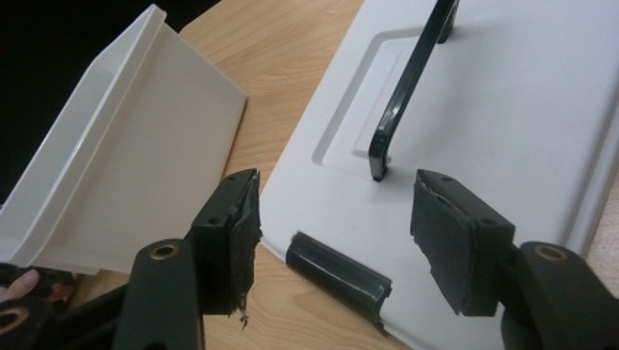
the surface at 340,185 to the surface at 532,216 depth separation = 67 millimetres.
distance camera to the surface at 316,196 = 201 millimetres.
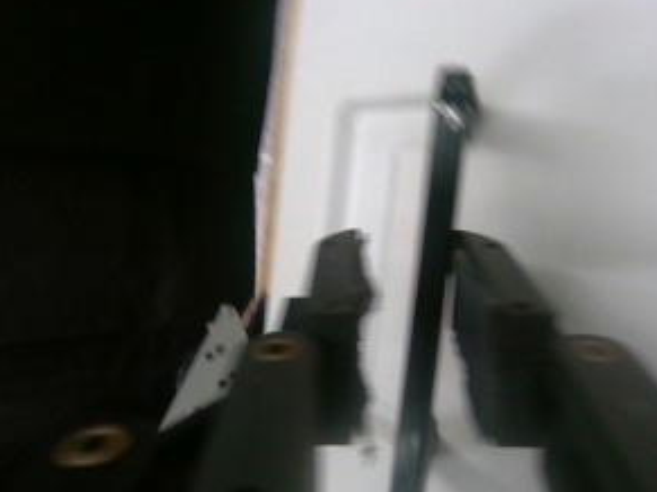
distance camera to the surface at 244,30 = 1096 millimetres.
